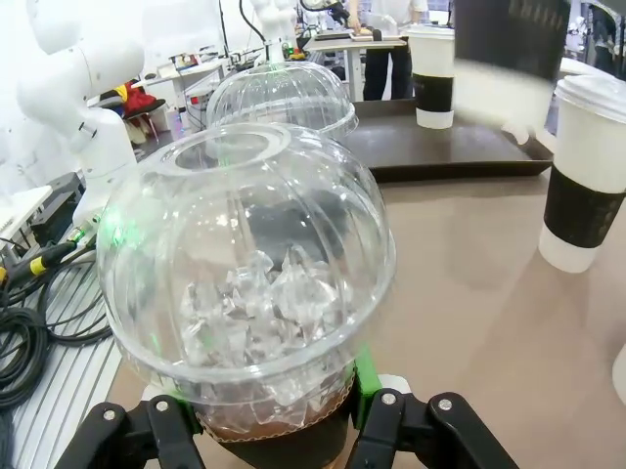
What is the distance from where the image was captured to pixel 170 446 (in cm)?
8.1

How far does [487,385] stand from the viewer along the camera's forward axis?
0.661 ft

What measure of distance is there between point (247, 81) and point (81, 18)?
1.812 feet

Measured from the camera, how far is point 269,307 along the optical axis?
0.310 ft

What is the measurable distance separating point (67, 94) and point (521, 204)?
0.68 meters

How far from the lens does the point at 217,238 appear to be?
3.79 inches

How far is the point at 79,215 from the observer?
597mm

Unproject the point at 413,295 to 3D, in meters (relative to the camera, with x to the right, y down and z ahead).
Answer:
(0.080, 0.042, 0.275)

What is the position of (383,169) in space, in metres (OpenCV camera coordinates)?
(0.082, -0.085, 0.401)

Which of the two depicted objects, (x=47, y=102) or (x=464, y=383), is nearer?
(x=464, y=383)

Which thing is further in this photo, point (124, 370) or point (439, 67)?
point (439, 67)

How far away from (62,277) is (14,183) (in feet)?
8.22

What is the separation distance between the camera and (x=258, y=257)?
0.318 ft

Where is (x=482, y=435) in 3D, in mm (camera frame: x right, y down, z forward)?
(50, 57, 85)

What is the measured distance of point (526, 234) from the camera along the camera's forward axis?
318 millimetres

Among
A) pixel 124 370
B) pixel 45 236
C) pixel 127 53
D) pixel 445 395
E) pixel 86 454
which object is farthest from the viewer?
pixel 45 236

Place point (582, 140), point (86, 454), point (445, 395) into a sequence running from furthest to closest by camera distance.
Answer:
point (582, 140)
point (445, 395)
point (86, 454)

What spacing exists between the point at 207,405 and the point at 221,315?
0.110 feet

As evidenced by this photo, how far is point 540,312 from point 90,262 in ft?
2.36

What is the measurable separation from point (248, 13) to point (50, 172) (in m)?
2.05

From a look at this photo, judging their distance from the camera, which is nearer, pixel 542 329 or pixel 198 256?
pixel 198 256

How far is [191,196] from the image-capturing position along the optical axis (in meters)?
0.10

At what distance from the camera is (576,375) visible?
18.8 cm
